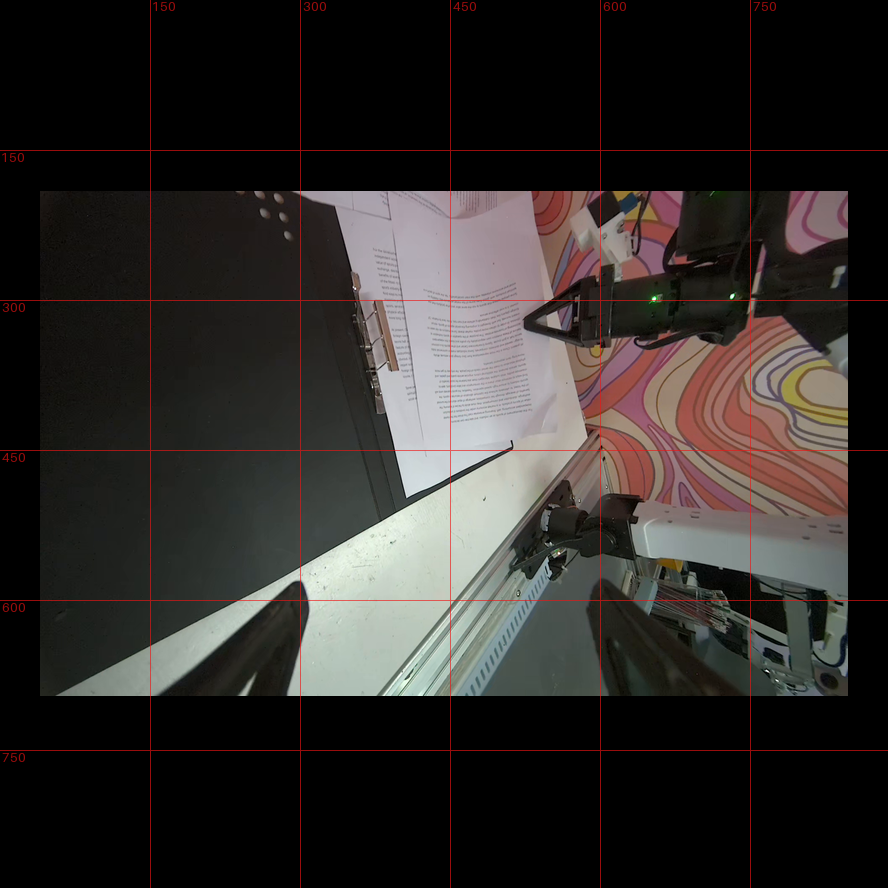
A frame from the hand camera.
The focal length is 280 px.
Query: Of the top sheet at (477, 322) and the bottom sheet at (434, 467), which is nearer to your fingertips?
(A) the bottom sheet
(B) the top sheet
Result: (A) the bottom sheet
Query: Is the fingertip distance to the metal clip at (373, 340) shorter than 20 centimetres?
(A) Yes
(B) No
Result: (B) No
